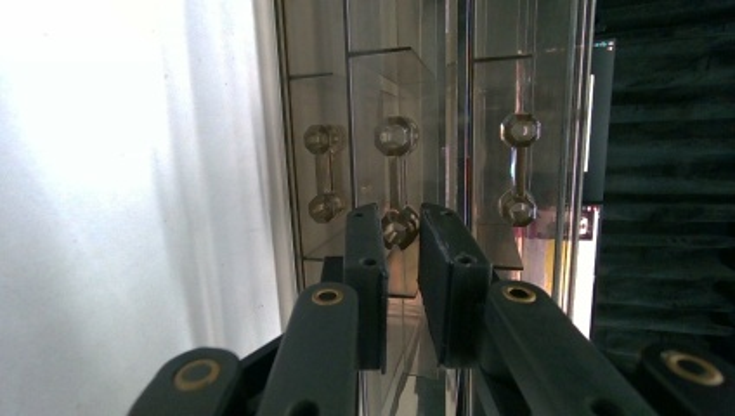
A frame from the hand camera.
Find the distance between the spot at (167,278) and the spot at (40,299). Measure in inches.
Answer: 1.1
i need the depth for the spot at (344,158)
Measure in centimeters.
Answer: 12.3
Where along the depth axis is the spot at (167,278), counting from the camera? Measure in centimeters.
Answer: 9.3
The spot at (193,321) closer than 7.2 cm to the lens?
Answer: no
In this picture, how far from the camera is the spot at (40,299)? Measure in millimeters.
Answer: 66
